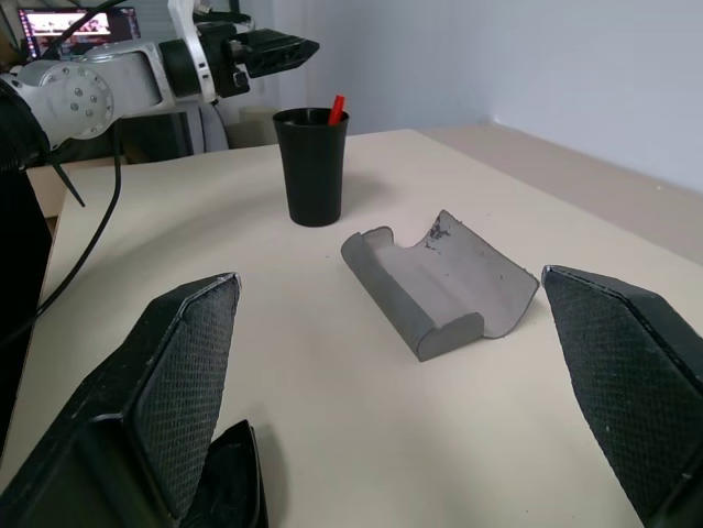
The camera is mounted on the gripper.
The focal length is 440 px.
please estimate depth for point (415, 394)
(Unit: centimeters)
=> It's about 29.3cm away.
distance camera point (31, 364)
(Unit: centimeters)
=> Roughly 32.0cm from the viewpoint.
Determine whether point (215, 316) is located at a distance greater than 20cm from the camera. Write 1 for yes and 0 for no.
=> 0
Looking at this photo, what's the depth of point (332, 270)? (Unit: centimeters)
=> It's 42.3cm away.
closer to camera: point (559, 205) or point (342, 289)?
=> Going with point (342, 289).
